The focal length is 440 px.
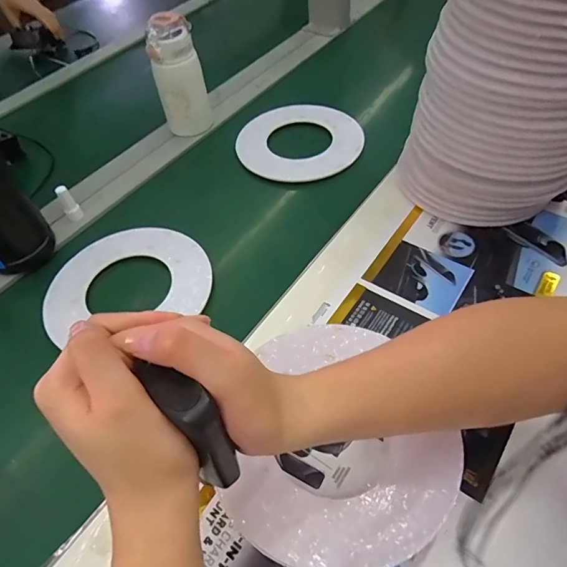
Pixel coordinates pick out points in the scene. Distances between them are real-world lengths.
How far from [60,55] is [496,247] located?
995mm

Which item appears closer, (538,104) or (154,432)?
(154,432)

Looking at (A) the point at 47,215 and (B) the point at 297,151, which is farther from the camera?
(B) the point at 297,151

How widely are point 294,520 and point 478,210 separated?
15.50 inches

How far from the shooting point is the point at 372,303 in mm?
483

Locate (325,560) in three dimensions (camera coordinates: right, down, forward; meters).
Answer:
(0.029, 0.189, 0.298)

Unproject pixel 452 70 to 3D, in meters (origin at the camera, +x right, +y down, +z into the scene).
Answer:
(0.165, -0.207, 0.426)

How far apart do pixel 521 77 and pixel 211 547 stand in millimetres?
480

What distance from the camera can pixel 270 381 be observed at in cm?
23.5

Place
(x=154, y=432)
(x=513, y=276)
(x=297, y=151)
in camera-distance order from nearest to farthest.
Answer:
(x=154, y=432), (x=513, y=276), (x=297, y=151)

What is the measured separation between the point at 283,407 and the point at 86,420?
0.314 ft

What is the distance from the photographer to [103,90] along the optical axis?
32.72 inches

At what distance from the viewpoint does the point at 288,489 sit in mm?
328

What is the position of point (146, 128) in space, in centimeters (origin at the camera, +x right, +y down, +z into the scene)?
(-24.3, -27.5, 77.7)

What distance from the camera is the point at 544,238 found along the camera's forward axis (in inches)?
20.48

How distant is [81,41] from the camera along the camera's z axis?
100.4 centimetres

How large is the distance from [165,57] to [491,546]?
0.676 metres

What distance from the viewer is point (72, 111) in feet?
2.714

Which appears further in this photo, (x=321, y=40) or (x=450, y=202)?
(x=321, y=40)

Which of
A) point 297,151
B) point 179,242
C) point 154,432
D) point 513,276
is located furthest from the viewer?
point 297,151

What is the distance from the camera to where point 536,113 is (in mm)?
405

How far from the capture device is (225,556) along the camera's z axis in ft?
1.137

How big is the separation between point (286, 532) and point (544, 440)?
9.38 inches
